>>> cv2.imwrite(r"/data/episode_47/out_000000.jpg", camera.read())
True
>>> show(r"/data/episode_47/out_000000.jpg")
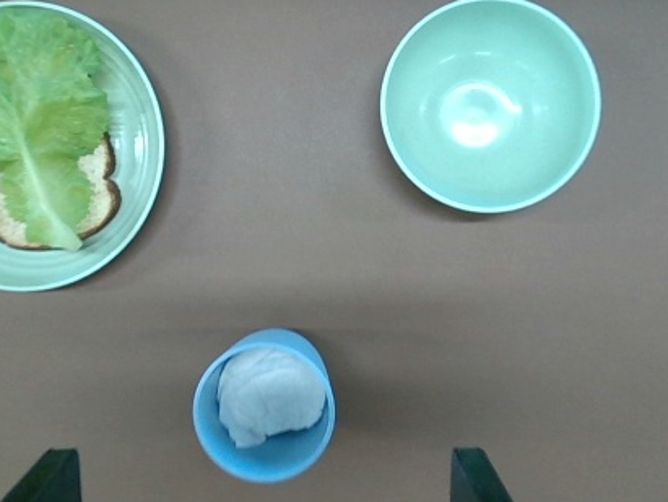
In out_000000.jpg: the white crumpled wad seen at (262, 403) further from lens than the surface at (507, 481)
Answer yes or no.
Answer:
no
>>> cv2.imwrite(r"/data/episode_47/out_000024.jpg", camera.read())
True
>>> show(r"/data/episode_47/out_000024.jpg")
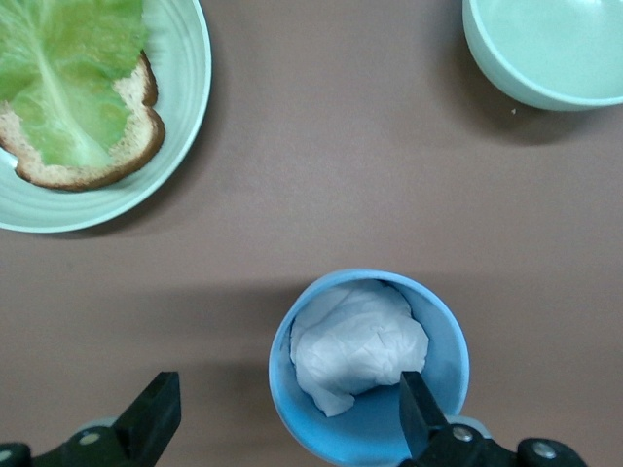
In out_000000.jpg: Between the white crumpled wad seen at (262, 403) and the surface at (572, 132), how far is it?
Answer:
26 centimetres
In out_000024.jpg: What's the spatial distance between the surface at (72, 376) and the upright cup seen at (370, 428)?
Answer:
20 centimetres
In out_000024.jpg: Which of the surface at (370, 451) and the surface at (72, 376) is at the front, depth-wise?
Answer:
the surface at (370, 451)
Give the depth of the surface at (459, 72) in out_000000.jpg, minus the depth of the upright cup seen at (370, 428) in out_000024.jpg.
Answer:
26 centimetres
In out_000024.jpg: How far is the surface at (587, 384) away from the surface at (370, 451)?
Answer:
19 centimetres
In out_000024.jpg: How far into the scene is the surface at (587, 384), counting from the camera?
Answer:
25 centimetres
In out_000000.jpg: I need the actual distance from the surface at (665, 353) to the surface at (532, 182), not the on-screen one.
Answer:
16 centimetres
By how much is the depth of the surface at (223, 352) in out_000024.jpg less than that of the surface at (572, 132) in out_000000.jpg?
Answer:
16 centimetres
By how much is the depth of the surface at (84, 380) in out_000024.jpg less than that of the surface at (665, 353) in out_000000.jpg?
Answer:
21 centimetres
